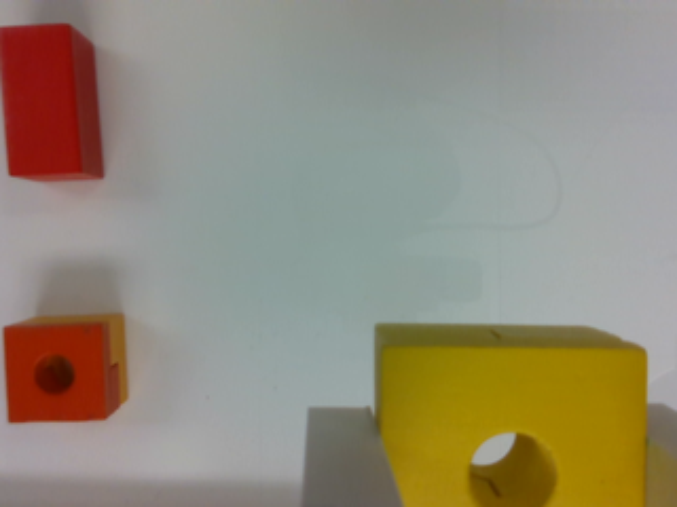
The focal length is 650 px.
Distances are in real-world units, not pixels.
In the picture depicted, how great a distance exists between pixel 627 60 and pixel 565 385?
22.2 cm

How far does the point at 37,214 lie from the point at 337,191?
0.439ft

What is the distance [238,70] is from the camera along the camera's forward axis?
288 millimetres

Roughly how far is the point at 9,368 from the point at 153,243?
76mm

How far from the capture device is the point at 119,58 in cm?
28.7

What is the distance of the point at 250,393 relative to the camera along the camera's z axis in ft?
0.974

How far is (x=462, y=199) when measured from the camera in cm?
29.3

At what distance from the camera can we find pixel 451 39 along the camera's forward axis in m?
0.289

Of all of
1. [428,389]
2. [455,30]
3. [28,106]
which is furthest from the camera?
[455,30]

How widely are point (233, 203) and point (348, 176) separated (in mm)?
53

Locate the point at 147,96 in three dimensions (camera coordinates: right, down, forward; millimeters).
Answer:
(-85, -69, 288)

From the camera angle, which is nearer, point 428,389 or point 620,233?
point 428,389

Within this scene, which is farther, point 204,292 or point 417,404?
point 204,292

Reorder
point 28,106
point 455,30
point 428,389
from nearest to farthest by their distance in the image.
point 428,389 < point 28,106 < point 455,30

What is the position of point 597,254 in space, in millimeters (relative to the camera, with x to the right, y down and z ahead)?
(116, 1, 295)

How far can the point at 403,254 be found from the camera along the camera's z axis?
0.294m

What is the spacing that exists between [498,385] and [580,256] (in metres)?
0.196

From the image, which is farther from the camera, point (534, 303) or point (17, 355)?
point (534, 303)

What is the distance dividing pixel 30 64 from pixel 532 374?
0.234m

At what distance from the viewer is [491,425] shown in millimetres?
118

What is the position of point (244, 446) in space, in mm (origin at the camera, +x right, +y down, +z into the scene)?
(-44, 89, 298)

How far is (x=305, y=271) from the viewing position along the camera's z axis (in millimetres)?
294

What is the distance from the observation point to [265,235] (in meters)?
0.293
